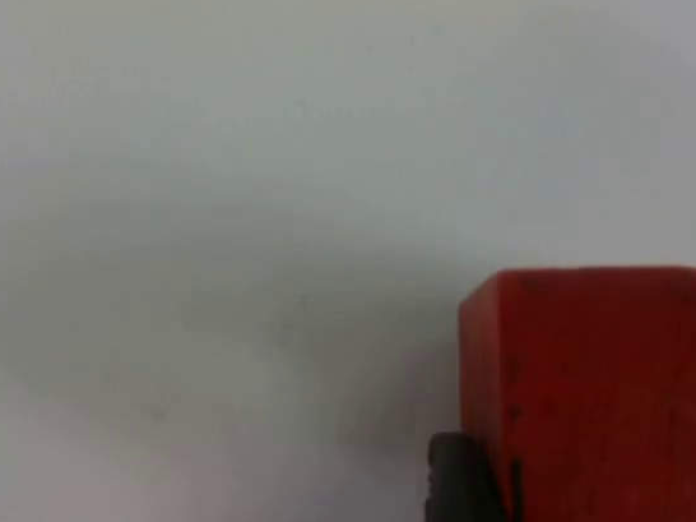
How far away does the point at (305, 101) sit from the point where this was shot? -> 6.0 inches
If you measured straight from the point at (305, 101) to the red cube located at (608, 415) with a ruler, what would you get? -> 3.4 inches
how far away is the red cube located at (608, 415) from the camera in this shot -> 3.6 inches
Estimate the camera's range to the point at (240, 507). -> 5.7 inches
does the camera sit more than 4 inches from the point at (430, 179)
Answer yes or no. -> Yes
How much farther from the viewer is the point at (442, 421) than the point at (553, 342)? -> 2.0 inches
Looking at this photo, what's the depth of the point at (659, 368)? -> 3.6 inches
